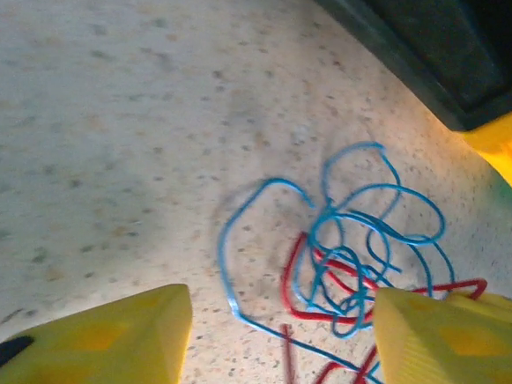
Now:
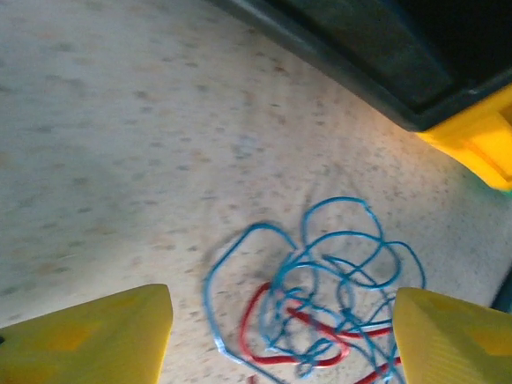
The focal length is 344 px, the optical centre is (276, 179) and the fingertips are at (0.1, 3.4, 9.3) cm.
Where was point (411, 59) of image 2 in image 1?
[468, 56]
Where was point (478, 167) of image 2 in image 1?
[510, 174]
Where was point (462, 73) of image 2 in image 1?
out of view
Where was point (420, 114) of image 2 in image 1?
[469, 113]
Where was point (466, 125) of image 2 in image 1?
[508, 129]
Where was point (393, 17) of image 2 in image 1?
[459, 12]
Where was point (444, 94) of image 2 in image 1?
[494, 94]
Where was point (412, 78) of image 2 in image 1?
[467, 76]
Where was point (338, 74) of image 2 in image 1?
[396, 64]
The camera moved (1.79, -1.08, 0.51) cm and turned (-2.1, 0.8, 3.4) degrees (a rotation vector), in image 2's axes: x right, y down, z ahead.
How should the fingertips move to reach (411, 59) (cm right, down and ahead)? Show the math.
Match in image 1: (468, 56)
Lens distortion: small
With the camera's turn undone = (468, 56) rotated by (2.1, -0.8, -3.4) degrees = (456, 31)
Parallax in x = 456 - 411 = 45 px
Pixels from centre = 456 - 276 = 180 px
Depth = (focal length * move right - pixels from centre * move ahead) / parallax = (344 * 1.79 - 180 * 0.51) / 45 = (615.76 - 91.8) / 45 = 523.96 / 45 = 11.6 cm
Right of the camera = (x - centre x) * depth / focal length = (411 - 276) * 11.6 / 344 = 4.6 cm
Down from the camera = (y - centre y) * depth / focal length = (59 - 179) * 11.6 / 344 = -4.0 cm
Offset = (right, down, depth) - fingertips = (4.6, -4.0, 11.6) - (0.1, 3.4, 9.3) = (4.5, -7.4, 2.3) cm
Between the fingers? no
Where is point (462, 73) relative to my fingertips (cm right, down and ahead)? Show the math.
Match in image 1: out of view, so can't triangulate
Depth: about 12.3 cm
Right of the camera = (x - centre x) * depth / focal length = (462 - 276) * 12.3 / 344 = 6.7 cm
Down from the camera = (y - centre y) * depth / focal length = (73 - 179) * 12.3 / 344 = -3.8 cm
Offset = (right, down, depth) - fingertips = (6.7, -3.8, 12.3) - (0.1, 3.4, 9.3) = (6.6, -7.2, 3.0) cm
Between the fingers? no
